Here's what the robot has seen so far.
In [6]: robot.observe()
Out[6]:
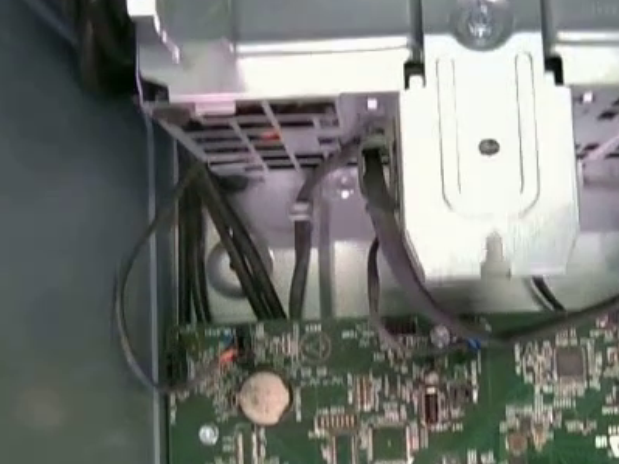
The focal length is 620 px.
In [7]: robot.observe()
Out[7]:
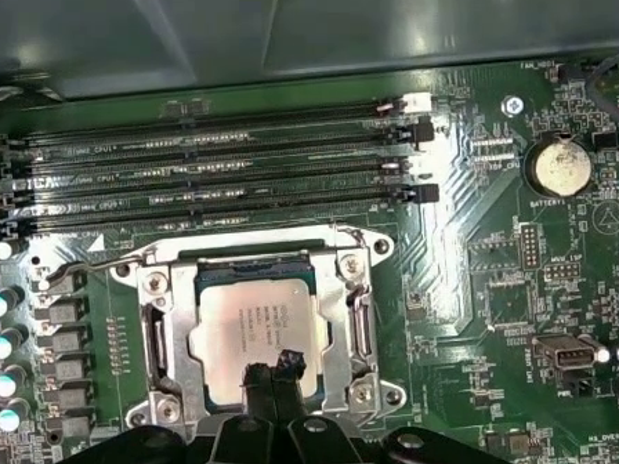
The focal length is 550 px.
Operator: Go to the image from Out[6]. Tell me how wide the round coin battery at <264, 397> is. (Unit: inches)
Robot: 0.9 inches
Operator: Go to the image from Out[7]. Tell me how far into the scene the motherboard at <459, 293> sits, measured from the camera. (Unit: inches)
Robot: Looks like 8.0 inches.
